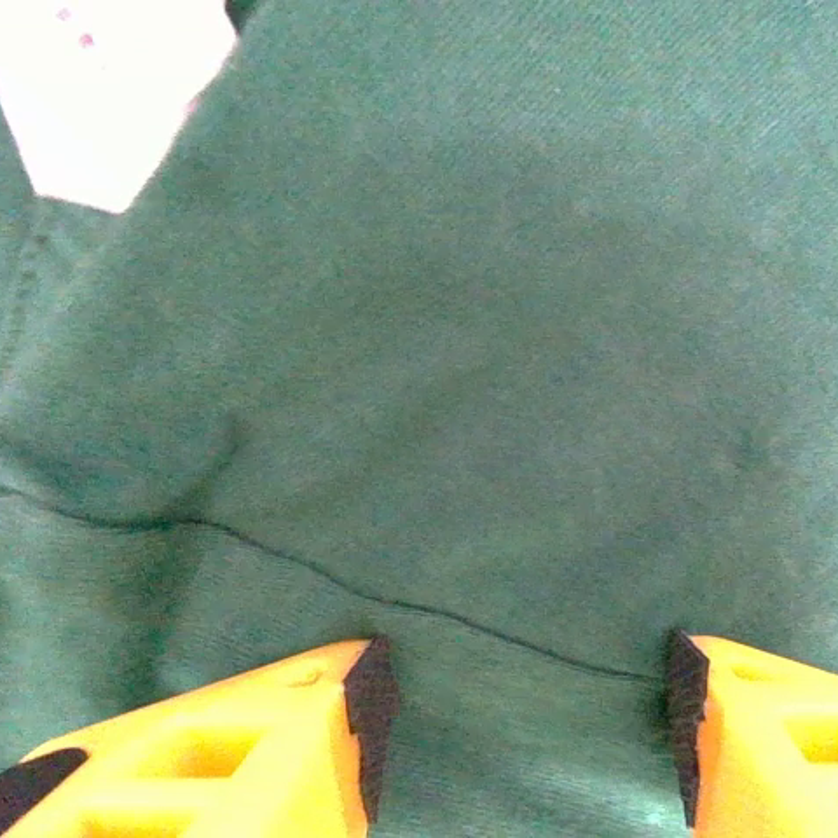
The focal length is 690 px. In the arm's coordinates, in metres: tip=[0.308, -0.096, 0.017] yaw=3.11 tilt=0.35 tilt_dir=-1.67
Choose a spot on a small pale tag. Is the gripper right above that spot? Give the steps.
Small pale tag: at (98, 79)
Where the gripper would land: (523, 671)
Offset right in the picture ≈ -0.053 m
Offset up in the picture ≈ 0.078 m
Picture right, in the arm's axes = (cos(yaw), sin(yaw)) = (cos(3.11), sin(3.11)) = (-1.000, 0.032)
Picture up, in the arm's axes = (-sin(yaw), cos(yaw)) = (-0.032, -1.000)
Move = offset right × picture right + offset up × picture up = -0.053 × (-1.000, 0.032) + 0.078 × (-0.032, -1.000) = (0.051, -0.080) m
Goal = tip + move = (0.308, -0.096) + (0.051, -0.080) = (0.359, -0.176) m
Length of the move = √(0.051² + (-0.080)²) = 0.095 m
Lined up (within 0.02 m)? 0.095 ≥ 0.02, so no
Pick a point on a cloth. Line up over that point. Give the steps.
Cloth: at (517, 339)
Where the gripper would land: (523, 671)
Offset right in the picture ≈ 0.000 m
Offset up in the picture ≈ 0.045 m
Picture right, in the arm's axes = (cos(yaw), sin(yaw)) = (cos(3.11), sin(3.11)) = (-1.000, 0.032)
Picture up, in the arm's axes = (-sin(yaw), cos(yaw)) = (-0.032, -1.000)
Move = offset right × picture right + offset up × picture up = 0.000 × (-1.000, 0.032) + 0.045 × (-0.032, -1.000) = (-0.001, -0.045) m
Goal = tip + move = (0.308, -0.096) + (-0.001, -0.045) = (0.307, -0.141) m
Length of the move = √((-0.001)² + (-0.045)²) = 0.045 m
Lined up to begin with (within 0.02 m)? 0.045 ≥ 0.02, so no
